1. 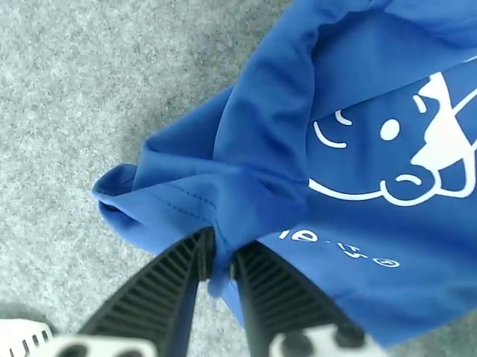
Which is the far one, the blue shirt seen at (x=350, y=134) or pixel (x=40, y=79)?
The more distant is pixel (x=40, y=79).
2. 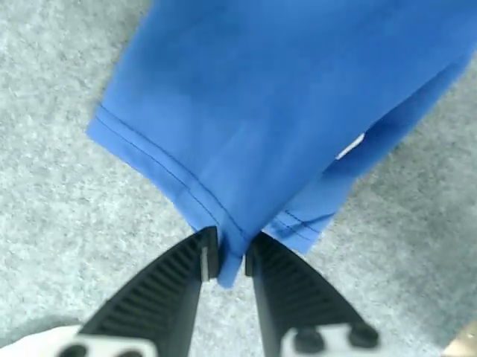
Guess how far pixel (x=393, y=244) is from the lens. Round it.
22 centimeters or so.
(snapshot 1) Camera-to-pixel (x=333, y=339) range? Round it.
I'd estimate 7 centimeters.
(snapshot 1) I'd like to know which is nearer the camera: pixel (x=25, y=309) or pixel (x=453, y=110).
Pixel (x=453, y=110) is nearer the lens.
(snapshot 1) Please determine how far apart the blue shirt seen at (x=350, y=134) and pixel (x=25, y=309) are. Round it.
Roughly 24 centimeters in a straight line.
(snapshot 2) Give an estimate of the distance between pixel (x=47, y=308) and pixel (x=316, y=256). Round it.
Around 20 centimeters.
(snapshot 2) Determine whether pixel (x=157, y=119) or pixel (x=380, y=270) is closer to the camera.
Pixel (x=157, y=119), by the look of it.
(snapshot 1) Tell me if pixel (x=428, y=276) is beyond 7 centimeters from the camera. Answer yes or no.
yes
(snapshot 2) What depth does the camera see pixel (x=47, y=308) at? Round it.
Estimated at 26 centimeters.
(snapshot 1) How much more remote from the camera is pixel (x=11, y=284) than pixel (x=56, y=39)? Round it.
4 centimeters, approximately.
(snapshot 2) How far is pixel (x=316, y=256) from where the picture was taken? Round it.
Pixel (x=316, y=256) sits about 22 centimeters away.
